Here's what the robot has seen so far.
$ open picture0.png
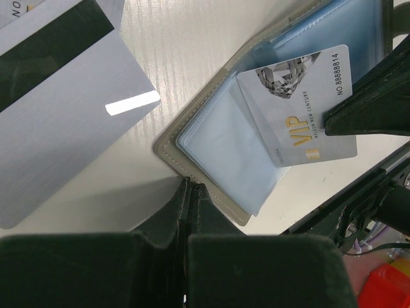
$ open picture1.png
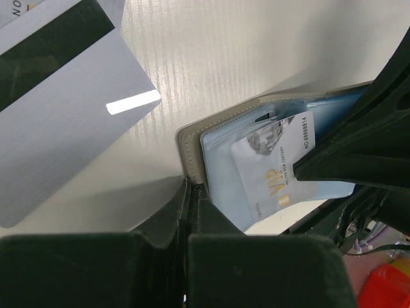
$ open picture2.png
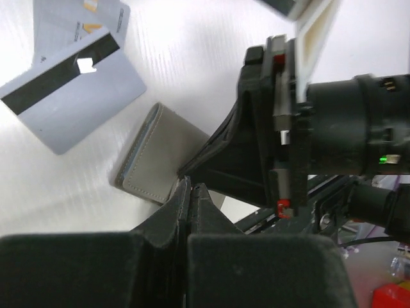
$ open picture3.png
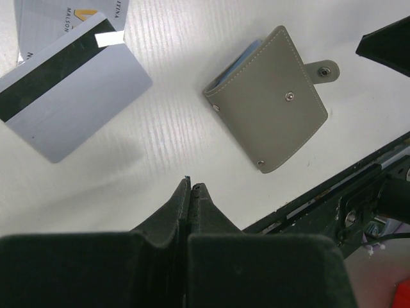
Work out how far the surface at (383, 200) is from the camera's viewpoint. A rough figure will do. Approx. 38 centimetres
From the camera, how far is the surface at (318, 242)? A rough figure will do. Approx. 3 centimetres
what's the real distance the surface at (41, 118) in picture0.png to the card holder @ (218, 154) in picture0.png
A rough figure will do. Approx. 9 centimetres
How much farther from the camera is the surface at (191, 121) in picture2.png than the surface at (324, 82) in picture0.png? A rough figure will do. 11 centimetres
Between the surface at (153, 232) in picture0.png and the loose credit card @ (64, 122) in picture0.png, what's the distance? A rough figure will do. Approx. 6 centimetres
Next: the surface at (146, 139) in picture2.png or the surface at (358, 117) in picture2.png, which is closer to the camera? The surface at (358, 117) in picture2.png
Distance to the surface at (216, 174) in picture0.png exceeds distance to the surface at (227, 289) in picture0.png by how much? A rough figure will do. Approx. 12 centimetres
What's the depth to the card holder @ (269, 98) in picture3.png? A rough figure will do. Approx. 21 centimetres
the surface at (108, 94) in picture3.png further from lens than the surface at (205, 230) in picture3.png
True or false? True
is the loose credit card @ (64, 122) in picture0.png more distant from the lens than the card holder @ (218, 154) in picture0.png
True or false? False
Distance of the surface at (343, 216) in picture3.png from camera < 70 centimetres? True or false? True
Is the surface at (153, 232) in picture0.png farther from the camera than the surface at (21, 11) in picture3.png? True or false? False
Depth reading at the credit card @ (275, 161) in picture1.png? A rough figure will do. Approx. 17 centimetres
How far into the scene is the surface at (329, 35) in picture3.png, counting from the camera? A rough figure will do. Approx. 27 centimetres
